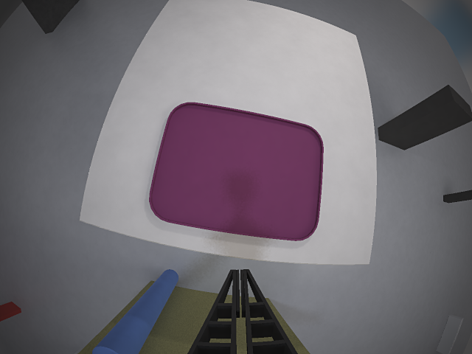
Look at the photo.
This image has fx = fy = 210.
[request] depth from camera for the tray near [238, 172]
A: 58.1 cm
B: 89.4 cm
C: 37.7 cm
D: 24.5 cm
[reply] C
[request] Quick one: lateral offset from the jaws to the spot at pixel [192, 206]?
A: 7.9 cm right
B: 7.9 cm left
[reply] B
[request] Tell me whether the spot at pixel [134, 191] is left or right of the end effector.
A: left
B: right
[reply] A
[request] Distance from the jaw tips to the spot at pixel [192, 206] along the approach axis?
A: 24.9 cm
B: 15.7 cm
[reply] A
